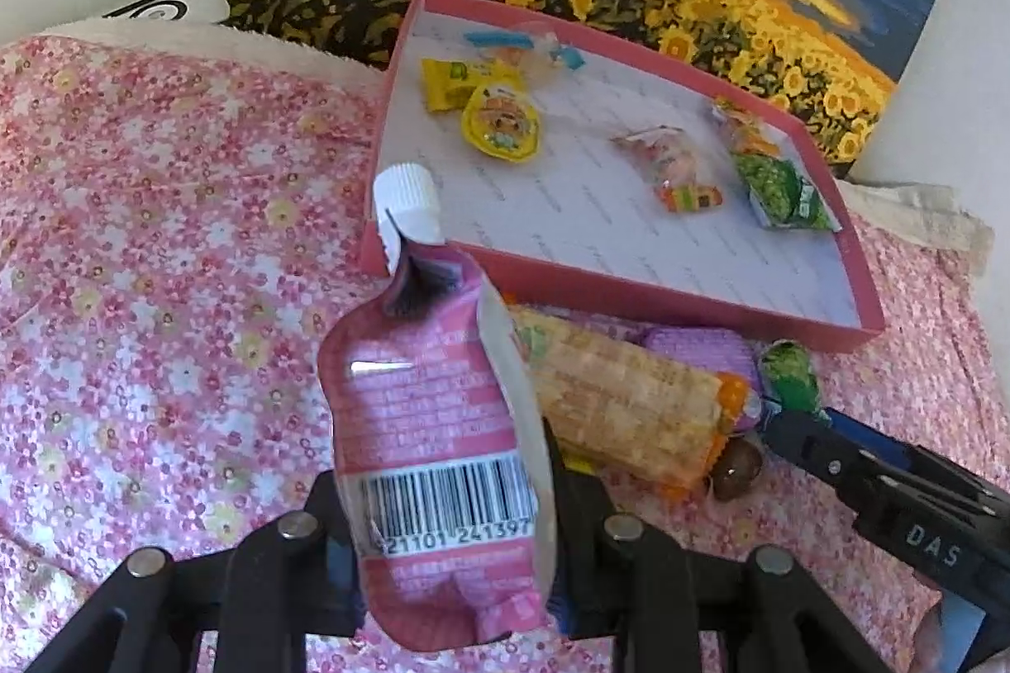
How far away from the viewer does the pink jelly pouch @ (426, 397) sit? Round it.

3 inches

